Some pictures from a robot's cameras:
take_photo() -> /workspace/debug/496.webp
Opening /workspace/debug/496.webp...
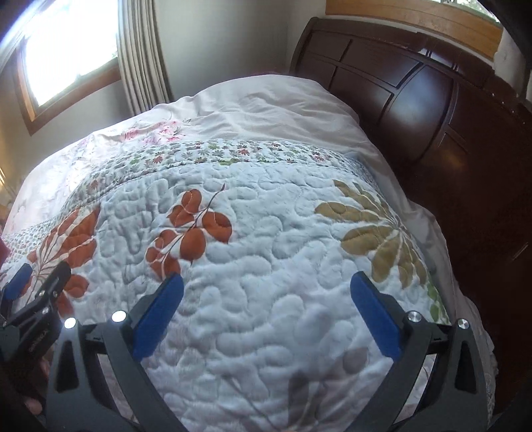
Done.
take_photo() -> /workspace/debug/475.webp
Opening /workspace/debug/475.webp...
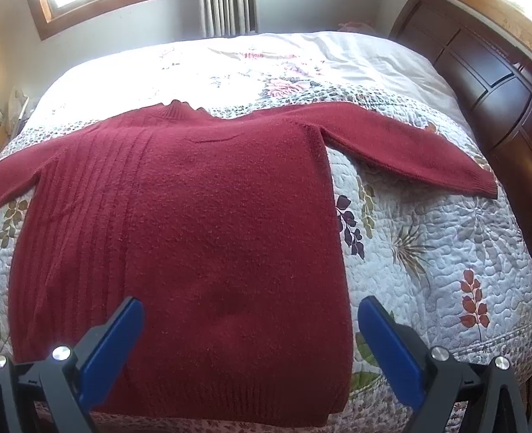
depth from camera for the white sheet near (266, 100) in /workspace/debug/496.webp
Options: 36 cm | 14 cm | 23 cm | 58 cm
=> 58 cm
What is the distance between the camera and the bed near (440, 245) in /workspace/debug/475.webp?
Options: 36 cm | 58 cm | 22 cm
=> 36 cm
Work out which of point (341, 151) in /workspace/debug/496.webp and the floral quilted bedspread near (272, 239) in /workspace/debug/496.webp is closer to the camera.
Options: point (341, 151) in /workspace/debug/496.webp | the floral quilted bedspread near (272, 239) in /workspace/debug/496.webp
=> the floral quilted bedspread near (272, 239) in /workspace/debug/496.webp
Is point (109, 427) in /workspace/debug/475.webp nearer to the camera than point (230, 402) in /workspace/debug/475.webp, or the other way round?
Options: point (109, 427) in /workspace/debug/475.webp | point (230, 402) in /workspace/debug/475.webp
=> point (230, 402) in /workspace/debug/475.webp
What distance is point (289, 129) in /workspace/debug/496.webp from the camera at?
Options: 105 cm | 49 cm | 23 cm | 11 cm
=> 49 cm
